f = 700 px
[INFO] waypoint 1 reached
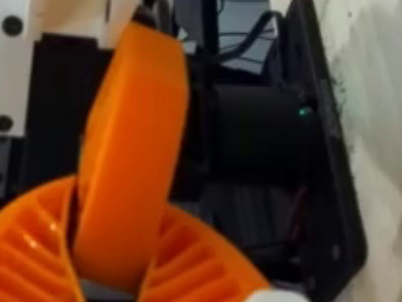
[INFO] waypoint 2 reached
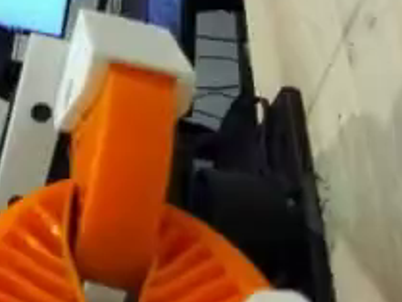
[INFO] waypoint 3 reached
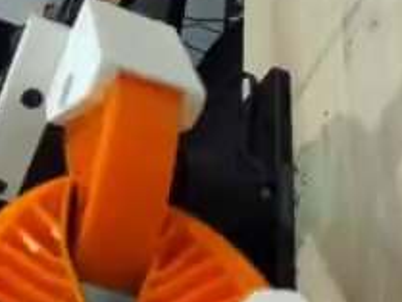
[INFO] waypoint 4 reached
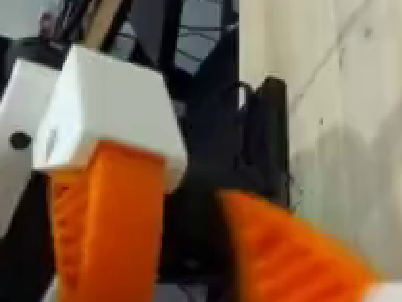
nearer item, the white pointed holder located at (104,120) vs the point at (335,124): the white pointed holder located at (104,120)
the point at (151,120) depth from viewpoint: 168 mm
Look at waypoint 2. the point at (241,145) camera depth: 584 mm
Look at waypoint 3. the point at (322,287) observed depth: 386 mm
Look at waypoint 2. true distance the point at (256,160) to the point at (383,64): 147 mm
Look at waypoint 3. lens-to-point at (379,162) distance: 370 mm
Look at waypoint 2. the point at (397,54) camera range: 392 mm
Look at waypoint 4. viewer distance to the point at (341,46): 436 mm
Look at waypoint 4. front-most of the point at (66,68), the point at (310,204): the point at (66,68)
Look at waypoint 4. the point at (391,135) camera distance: 365 mm
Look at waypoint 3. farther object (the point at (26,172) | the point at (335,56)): the point at (335,56)
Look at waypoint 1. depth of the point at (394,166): 359 mm
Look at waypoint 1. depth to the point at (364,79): 401 mm
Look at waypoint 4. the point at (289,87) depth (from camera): 486 mm
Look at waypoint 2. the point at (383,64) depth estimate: 403 mm
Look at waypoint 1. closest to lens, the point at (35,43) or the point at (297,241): the point at (35,43)
